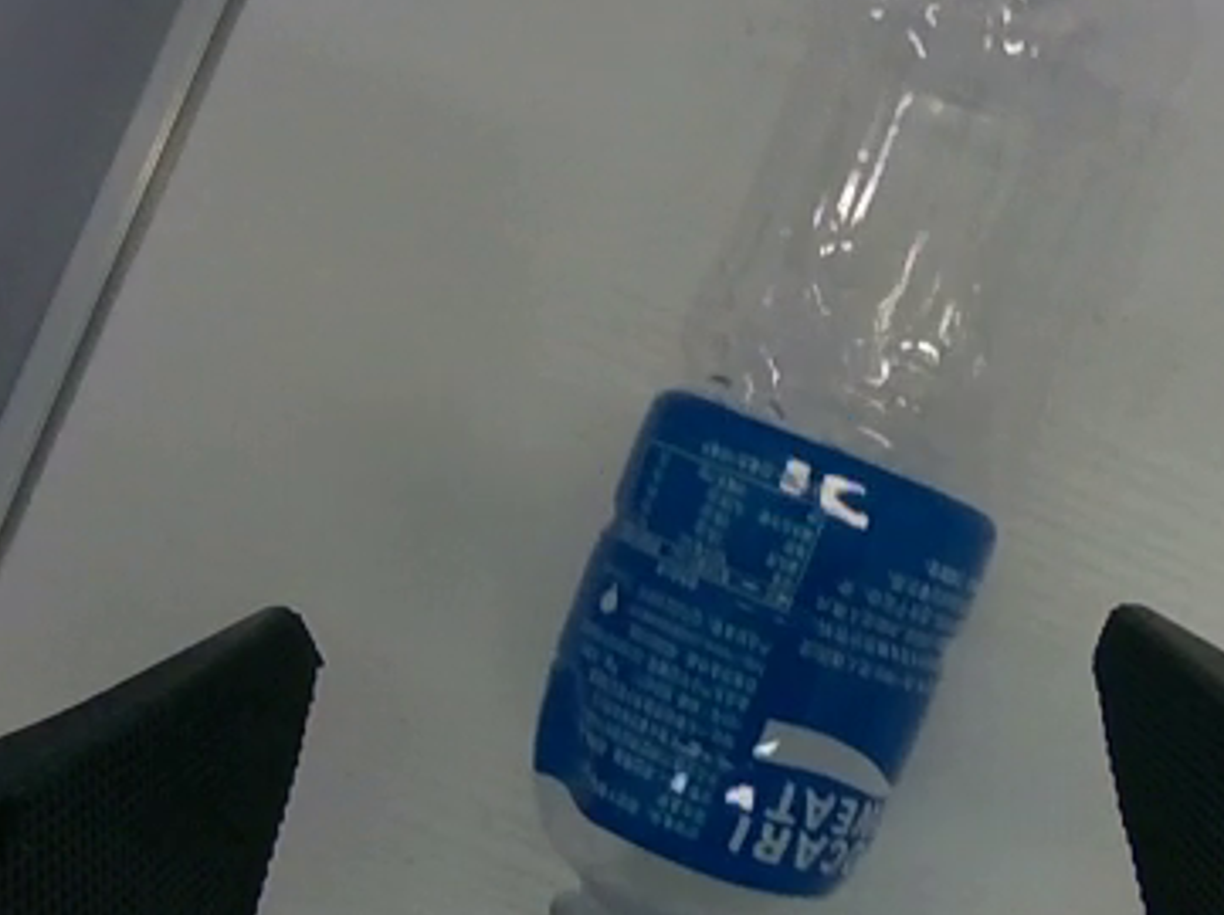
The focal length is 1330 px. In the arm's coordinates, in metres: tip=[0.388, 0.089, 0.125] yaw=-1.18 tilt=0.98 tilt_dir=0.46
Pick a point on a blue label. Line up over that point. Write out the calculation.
Blue label: at (774, 594)
Spot straight below the gripper: (737, 692)
Error right in the image: about 0.005 m
Error up in the image: about 0.015 m
Image right, in the arm's axes = (cos(yaw), sin(yaw)) = (cos(-1.18), sin(-1.18)) = (0.381, -0.925)
Image up, in the arm's axes = (-sin(yaw), cos(yaw)) = (0.925, 0.381)
Move = error right * image right + error up * image up = 0.005 * (0.381, -0.925) + 0.015 * (0.925, 0.381) = (0.016, 0.001) m
New position = tip + move = (0.388, 0.089) + (0.016, 0.001) = (0.404, 0.090) m
Length of the move = sqrt(0.016^2 + 0.001^2) = 0.016 m
Lined up before the move (within 0.02 m)? 0.016 < 0.02, so yes
